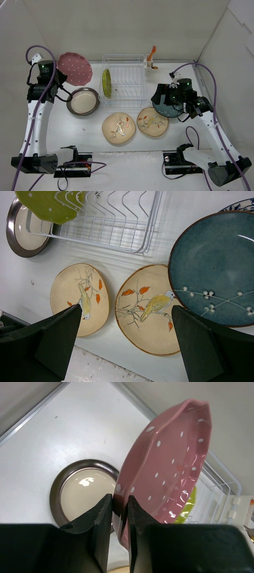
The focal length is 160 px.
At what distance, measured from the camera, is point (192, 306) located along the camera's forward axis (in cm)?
29.7

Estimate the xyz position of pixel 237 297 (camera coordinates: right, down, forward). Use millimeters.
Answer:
(208, 22, 287)

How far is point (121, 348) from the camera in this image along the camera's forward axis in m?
0.406

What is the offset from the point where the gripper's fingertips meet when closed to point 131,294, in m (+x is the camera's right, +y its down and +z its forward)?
(0.013, 0.001, 0.234)

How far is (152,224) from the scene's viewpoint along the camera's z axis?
352mm

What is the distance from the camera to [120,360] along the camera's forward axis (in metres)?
0.406

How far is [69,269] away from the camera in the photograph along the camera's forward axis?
44.1cm

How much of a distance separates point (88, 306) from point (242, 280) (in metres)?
0.359

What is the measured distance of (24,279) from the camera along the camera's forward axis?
547 millimetres

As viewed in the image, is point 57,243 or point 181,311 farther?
point 57,243

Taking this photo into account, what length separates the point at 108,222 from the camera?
16.50 inches

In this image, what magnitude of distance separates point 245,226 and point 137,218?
0.226 meters

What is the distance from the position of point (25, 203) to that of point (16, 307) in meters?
0.397

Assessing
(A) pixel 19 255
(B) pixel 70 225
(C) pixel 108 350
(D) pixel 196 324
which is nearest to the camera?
(D) pixel 196 324

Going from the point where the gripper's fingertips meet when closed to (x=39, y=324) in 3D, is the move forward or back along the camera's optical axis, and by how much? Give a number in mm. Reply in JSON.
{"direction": "back", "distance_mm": 55}

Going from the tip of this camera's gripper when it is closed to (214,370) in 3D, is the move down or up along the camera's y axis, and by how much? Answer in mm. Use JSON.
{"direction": "down", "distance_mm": 21}

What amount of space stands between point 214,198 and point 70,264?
39.8cm

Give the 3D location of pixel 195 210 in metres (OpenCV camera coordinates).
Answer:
(0.153, -0.164, 0.339)

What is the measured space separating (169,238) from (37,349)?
1.138 feet

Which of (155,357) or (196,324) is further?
(155,357)

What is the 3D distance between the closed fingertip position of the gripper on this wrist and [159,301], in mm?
224

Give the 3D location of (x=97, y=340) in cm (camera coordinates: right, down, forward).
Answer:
(-7.8, 15.2, 43.2)

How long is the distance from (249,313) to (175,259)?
0.162m

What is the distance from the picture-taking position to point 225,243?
29.7 cm

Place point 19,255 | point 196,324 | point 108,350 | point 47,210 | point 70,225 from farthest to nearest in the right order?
point 19,255, point 70,225, point 108,350, point 47,210, point 196,324

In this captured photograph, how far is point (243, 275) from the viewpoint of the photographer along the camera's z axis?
0.945 feet
